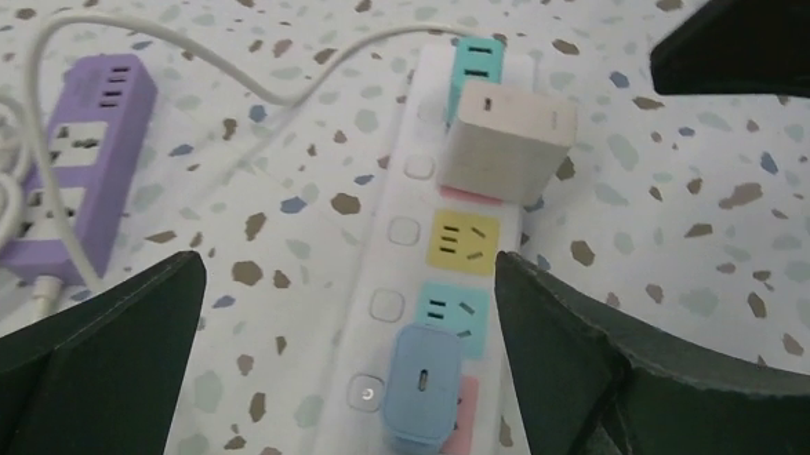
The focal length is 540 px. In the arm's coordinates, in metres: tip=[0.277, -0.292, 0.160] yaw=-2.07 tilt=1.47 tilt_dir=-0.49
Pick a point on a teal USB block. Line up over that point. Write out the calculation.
Teal USB block: at (418, 408)
Where the gripper would land: (379, 379)
Error right in the image ≈ 0.017 m
Error up in the image ≈ -0.021 m
Image right, in the arm's axes = (cos(yaw), sin(yaw)) = (cos(-2.07), sin(-2.07)) = (-0.479, -0.878)
Image up, in the arm's axes = (-sin(yaw), cos(yaw)) = (0.878, -0.479)
Move = error right × image right + error up × image up = 0.017 × (-0.479, -0.878) + (-0.021) × (0.878, -0.479) = (-0.027, -0.005) m
Goal = tip + move = (0.277, -0.292) + (-0.027, -0.005) = (0.250, -0.297) m
Distance to move = √((-0.027)² + (-0.005)²) = 0.027 m
Already lined up (within 0.02 m)? 0.027 ≥ 0.02, so no
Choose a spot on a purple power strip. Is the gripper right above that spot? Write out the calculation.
Purple power strip: at (97, 128)
Where the gripper would land: (379, 379)
Error right in the image ≈ -0.176 m
Error up in the image ≈ 0.153 m
Image right, in the arm's axes = (cos(yaw), sin(yaw)) = (cos(-2.07), sin(-2.07)) = (-0.479, -0.878)
Image up, in the arm's axes = (-sin(yaw), cos(yaw)) = (0.878, -0.479)
Move = error right × image right + error up × image up = -0.176 × (-0.479, -0.878) + 0.153 × (0.878, -0.479) = (0.219, 0.081) m
Goal = tip + move = (0.277, -0.292) + (0.219, 0.081) = (0.496, -0.211) m
Distance to move = √(0.219² + 0.081²) = 0.233 m
Lined up (within 0.02 m)? 0.233 ≥ 0.02, so no
